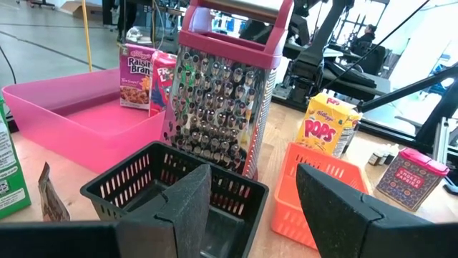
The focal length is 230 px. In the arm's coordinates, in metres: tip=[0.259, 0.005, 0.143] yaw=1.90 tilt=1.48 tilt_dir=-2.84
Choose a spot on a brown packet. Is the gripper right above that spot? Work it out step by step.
Brown packet: at (54, 211)
Going straight down, the gripper lands: below the picture
Error right in the picture ~ -0.090 m
Error up in the picture ~ -0.004 m
Picture right, in the arm's axes = (cos(yaw), sin(yaw)) = (cos(1.90), sin(1.90)) = (-0.323, 0.946)
Picture up, in the arm's axes = (-sin(yaw), cos(yaw)) = (-0.946, -0.323)
Move = error right * picture right + error up * picture up = -0.090 * (-0.323, 0.946) + (-0.004) * (-0.946, -0.323) = (0.033, -0.084) m
Target = tip + move = (0.259, 0.005) + (0.033, -0.084) = (0.292, -0.079) m
Distance to move = sqrt(0.033**2 + (-0.084)**2) = 0.090 m
Lined up (within 0.02 m)? 0.090 >= 0.02, so no
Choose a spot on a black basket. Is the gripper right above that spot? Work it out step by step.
Black basket: at (131, 183)
Going straight down, the gripper lands: below the picture
Error right in the picture ~ -0.095 m
Error up in the picture ~ 0.121 m
Picture right, in the arm's axes = (cos(yaw), sin(yaw)) = (cos(1.90), sin(1.90)) = (-0.323, 0.946)
Picture up, in the arm's axes = (-sin(yaw), cos(yaw)) = (-0.946, -0.323)
Move = error right * picture right + error up * picture up = -0.095 * (-0.323, 0.946) + 0.121 * (-0.946, -0.323) = (-0.084, -0.129) m
Target = tip + move = (0.259, 0.005) + (-0.084, -0.129) = (0.175, -0.124) m
Distance to move = sqrt((-0.084)**2 + (-0.129)**2) = 0.154 m
Lined up (within 0.02 m)? 0.154 >= 0.02, so no
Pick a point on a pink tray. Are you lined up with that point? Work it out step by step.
Pink tray: at (79, 132)
Going straight down, the gripper lands: below the picture
Error right in the picture ~ -0.172 m
Error up in the picture ~ 0.154 m
Picture right, in the arm's axes = (cos(yaw), sin(yaw)) = (cos(1.90), sin(1.90)) = (-0.323, 0.946)
Picture up, in the arm's axes = (-sin(yaw), cos(yaw)) = (-0.946, -0.323)
Move = error right * picture right + error up * picture up = -0.172 * (-0.323, 0.946) + 0.154 * (-0.946, -0.323) = (-0.090, -0.212) m
Target = tip + move = (0.259, 0.005) + (-0.090, -0.212) = (0.169, -0.207) m
Distance to move = sqrt((-0.090)**2 + (-0.212)**2) = 0.230 m
Lined up (within 0.02 m)? 0.230 >= 0.02, so no
